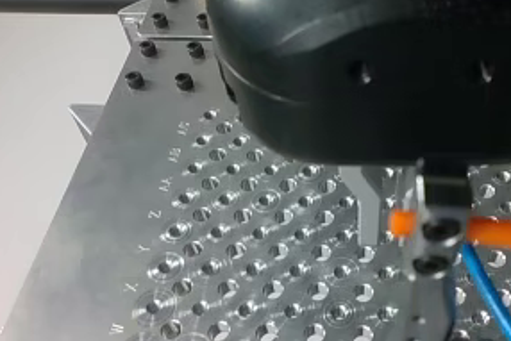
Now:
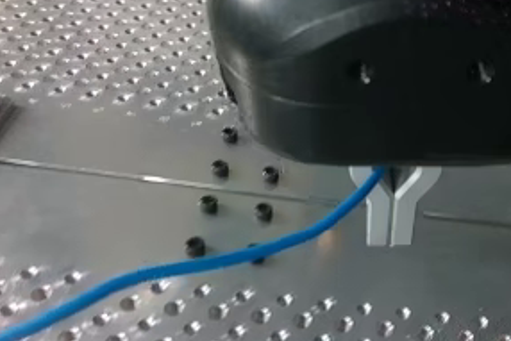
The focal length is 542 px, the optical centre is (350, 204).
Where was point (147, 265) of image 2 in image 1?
hidden
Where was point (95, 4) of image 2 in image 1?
out of view
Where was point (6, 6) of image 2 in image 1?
out of view
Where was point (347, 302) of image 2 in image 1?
out of view
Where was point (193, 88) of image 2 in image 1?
out of view
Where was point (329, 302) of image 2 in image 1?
out of view
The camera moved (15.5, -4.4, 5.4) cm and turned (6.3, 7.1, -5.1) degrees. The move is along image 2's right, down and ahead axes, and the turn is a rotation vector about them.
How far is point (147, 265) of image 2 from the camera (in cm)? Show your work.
Same point in image 1: hidden, so can't triangulate
Depth by eye ≈ 26.8 cm
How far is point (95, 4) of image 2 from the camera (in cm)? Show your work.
Same point in image 1: out of view, so can't triangulate
Depth by eye ≈ 42.5 cm
